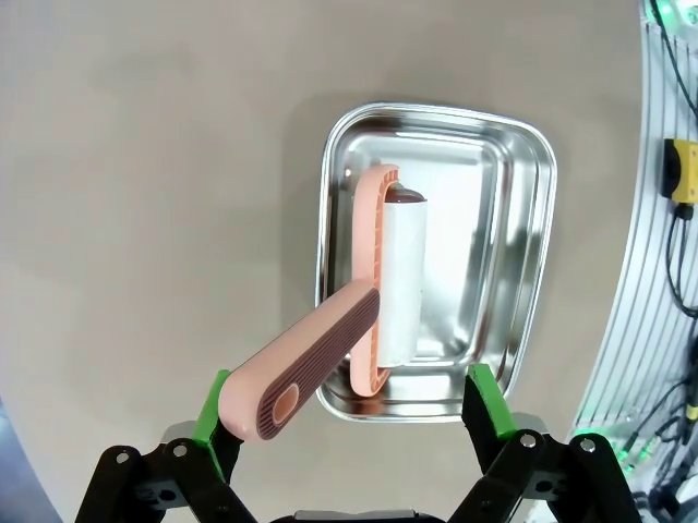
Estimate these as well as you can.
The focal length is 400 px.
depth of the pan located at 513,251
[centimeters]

Estimated at 24.0 cm.

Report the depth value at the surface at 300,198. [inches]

9.8 in from the camera.

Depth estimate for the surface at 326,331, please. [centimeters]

Depth: 15.0 cm.

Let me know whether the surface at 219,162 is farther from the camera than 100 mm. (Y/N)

Y

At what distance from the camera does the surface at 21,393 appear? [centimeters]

About 28.8 cm from the camera.

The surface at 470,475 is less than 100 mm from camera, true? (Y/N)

N

